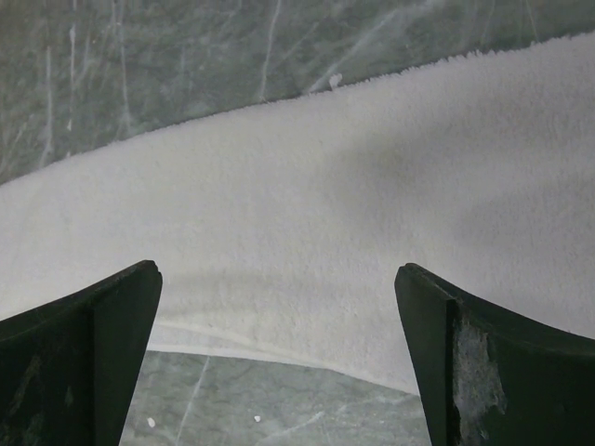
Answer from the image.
depth excess of the surface at <260, 392> over the surface at <565, 166>:
7.4 cm
depth order the surface at <363, 319> vs the surface at <203, 194> - farther:
the surface at <203, 194>
the surface at <297, 172> z distance from camera:
23.7 cm
true distance the surface at <459, 116> to the surface at <565, 166>:
5.0 cm
